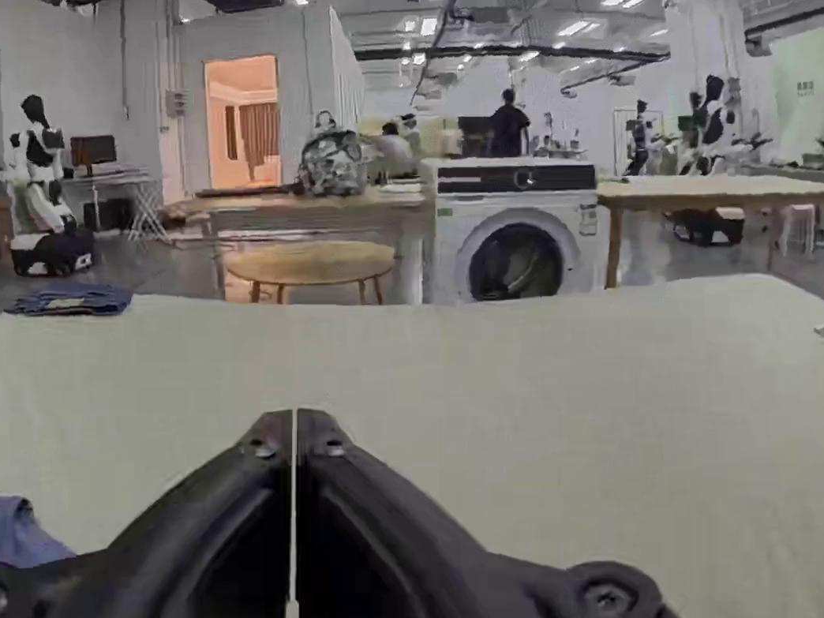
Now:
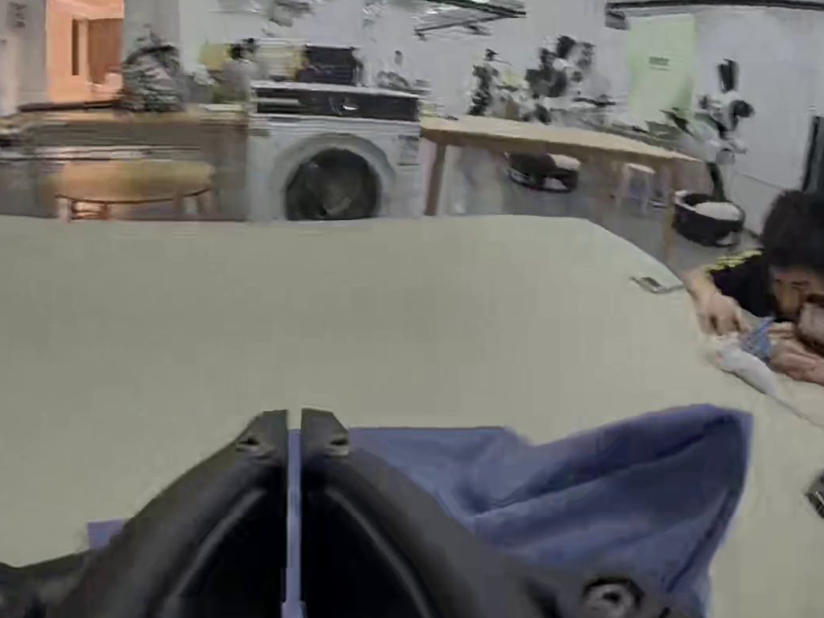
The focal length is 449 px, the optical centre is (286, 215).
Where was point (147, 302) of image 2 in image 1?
[361, 388]
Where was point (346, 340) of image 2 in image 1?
[564, 421]
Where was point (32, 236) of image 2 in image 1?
[227, 319]
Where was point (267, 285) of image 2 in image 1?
[476, 368]
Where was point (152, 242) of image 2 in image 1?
[351, 326]
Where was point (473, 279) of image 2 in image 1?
[671, 349]
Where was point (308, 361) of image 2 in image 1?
[531, 443]
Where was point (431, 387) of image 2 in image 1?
[650, 462]
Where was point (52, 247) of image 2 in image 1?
[250, 331]
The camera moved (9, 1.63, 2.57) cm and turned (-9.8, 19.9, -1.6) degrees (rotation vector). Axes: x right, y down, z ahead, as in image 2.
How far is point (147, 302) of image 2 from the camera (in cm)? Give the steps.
Same point in image 1: (361, 388)
Lens distortion: too large to triangulate
Estimated depth ≈ 68.8 cm
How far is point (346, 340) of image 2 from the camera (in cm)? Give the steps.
Same point in image 1: (564, 421)
Lens distortion: too large to triangulate
Estimated depth ≈ 61.2 cm
